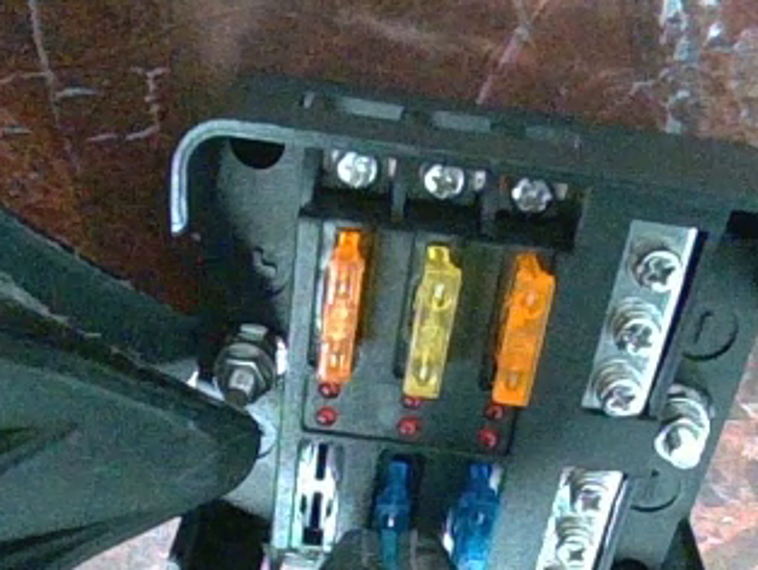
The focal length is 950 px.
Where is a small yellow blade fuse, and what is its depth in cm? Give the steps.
Location: (435, 298)
Edge pixels: (418, 398), (445, 248)
Size in the image = sqrt((445 - 418)^2 + (398 - 248)^2) = 152 px
Real size ≈ 2.1 cm
Distance = focal length * real size / size in the image = 950 * 2.1 / 152 = 13.1 cm
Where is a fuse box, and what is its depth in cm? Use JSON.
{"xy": [512, 300], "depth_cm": 12.7}
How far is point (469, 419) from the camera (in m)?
0.143
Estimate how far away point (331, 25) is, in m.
0.137
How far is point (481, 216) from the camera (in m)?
0.130
